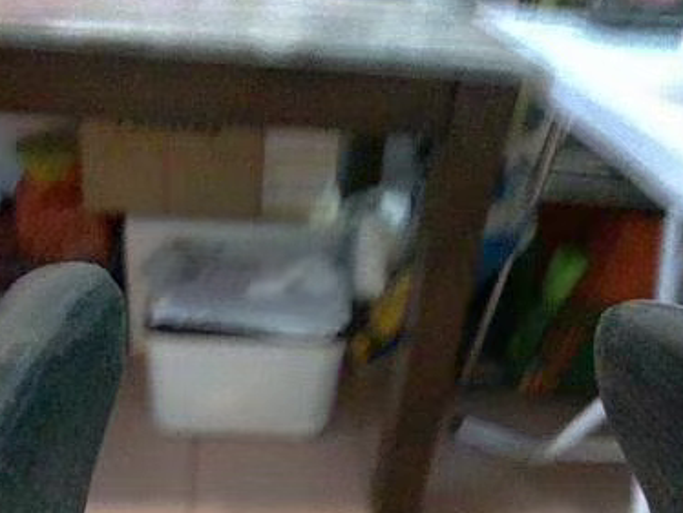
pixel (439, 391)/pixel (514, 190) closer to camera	pixel (439, 391)
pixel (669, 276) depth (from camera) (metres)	0.90
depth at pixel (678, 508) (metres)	0.09
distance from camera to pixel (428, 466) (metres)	1.03
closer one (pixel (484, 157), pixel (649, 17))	pixel (484, 157)
